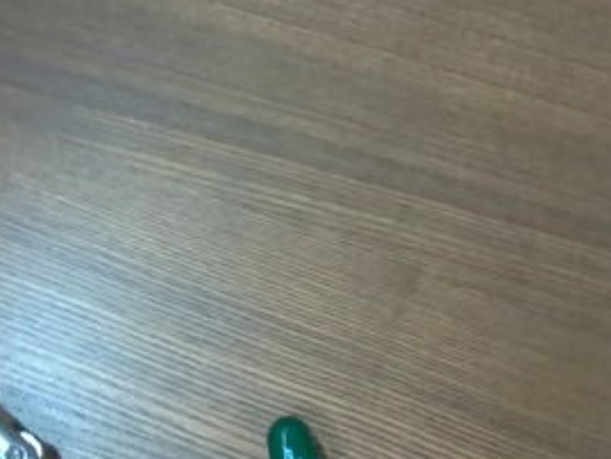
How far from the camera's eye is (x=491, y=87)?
13.65 inches

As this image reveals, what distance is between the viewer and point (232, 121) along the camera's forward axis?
333mm

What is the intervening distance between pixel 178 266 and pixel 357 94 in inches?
4.50

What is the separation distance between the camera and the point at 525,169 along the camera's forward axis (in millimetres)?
328

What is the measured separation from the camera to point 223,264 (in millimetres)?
303

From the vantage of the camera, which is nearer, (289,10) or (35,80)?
(35,80)

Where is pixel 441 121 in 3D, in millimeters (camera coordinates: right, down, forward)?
(62, -49, 337)

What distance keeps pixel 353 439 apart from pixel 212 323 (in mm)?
71

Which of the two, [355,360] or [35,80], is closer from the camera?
[355,360]

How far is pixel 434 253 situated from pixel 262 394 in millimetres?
93

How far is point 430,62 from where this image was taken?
13.82 inches

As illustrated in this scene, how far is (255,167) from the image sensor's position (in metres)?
0.323

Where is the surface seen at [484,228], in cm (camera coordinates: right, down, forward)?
(7.8, 0.0, 31.5)

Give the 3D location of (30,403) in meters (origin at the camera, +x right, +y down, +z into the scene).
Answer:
(-0.102, 0.065, 0.276)

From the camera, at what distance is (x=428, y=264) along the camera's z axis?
0.306 m

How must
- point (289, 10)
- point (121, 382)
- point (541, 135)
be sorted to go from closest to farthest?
point (121, 382) → point (541, 135) → point (289, 10)

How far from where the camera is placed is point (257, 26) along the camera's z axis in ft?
1.166

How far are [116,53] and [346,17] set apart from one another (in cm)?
10.8

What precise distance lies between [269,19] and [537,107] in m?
0.132

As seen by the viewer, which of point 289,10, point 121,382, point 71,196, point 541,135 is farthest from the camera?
point 289,10

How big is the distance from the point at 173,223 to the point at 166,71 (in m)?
0.076

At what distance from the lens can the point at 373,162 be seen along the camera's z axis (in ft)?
1.071

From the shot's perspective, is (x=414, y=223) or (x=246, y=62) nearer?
(x=414, y=223)
